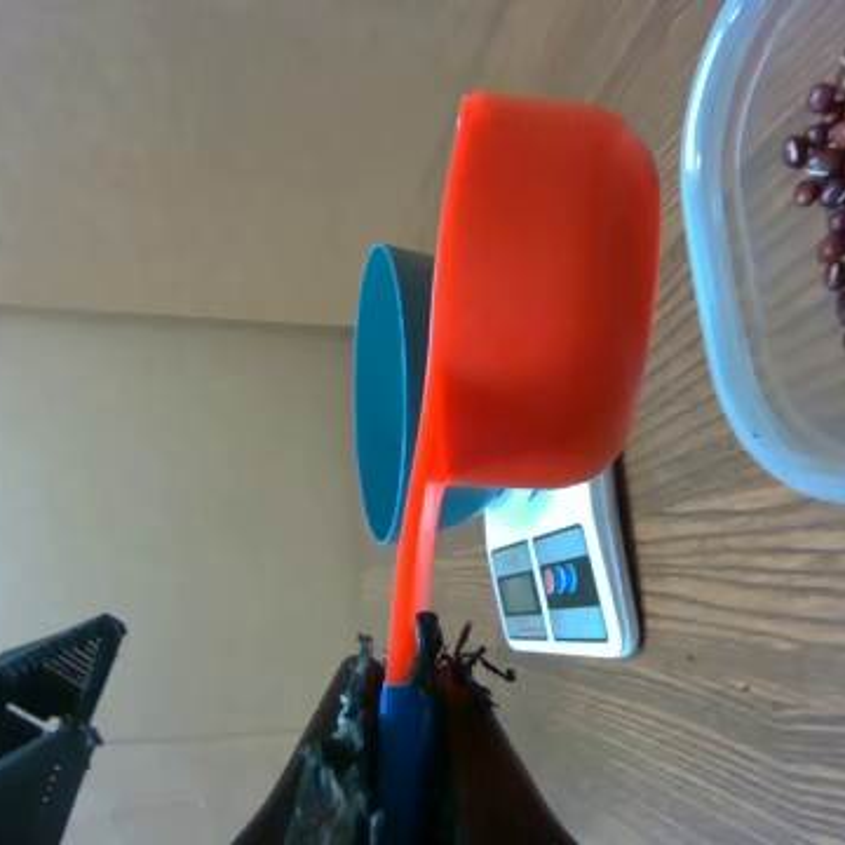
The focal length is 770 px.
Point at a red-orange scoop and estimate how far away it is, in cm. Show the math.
Location: (545, 259)
Opposite edges: (426, 385), (634, 412)
Span in pixels = √((634 − 426)² + (412 − 385)²) = 210 px
True span ≈ 3.0 cm
Depth = focal length × true span / span in pixels = 770 × 3.0 / 210 = 11.0 cm
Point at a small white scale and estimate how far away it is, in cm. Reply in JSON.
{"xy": [562, 583], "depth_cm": 38.8}
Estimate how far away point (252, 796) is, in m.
1.122
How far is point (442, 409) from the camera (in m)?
0.102
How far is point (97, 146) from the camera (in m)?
0.684
